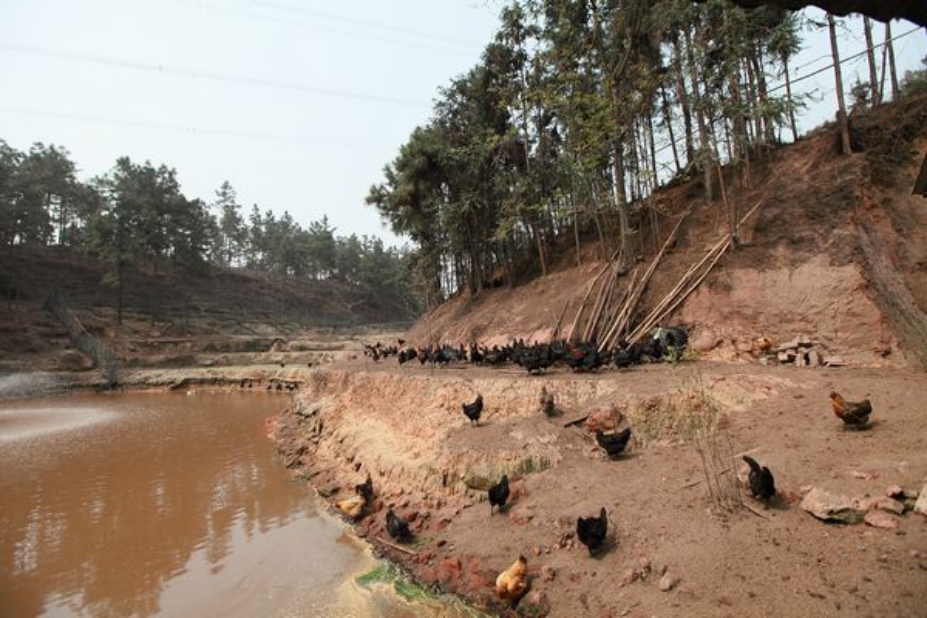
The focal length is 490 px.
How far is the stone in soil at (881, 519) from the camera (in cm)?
505.9
